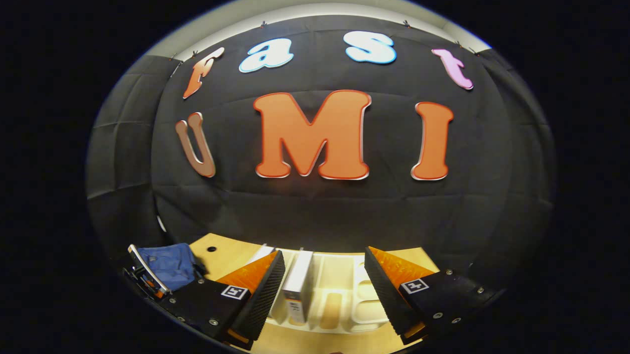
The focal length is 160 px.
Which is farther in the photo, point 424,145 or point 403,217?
point 403,217

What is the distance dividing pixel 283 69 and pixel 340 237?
0.756 meters

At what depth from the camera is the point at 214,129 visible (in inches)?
19.74

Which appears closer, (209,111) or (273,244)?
(209,111)

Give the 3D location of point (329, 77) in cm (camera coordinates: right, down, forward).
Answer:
(4.5, -36.9, 42.6)

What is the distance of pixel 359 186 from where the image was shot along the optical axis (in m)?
0.502

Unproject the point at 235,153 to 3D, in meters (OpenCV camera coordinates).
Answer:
(-0.285, -0.095, 0.519)

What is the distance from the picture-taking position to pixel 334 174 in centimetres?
49.5

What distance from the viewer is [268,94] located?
17.56 inches

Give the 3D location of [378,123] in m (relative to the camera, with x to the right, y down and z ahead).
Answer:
(0.190, -0.182, 0.433)

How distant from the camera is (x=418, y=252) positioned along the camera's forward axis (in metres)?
0.536

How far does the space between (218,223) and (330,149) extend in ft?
2.135

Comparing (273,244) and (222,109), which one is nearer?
(222,109)

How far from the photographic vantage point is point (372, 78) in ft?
1.328

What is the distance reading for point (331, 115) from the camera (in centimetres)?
43.9

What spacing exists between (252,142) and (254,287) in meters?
0.505

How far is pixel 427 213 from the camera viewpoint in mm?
495

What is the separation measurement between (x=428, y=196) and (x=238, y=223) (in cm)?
78.5

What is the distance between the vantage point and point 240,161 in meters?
0.527

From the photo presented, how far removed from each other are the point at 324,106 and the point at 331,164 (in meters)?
0.202

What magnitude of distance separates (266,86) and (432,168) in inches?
25.75
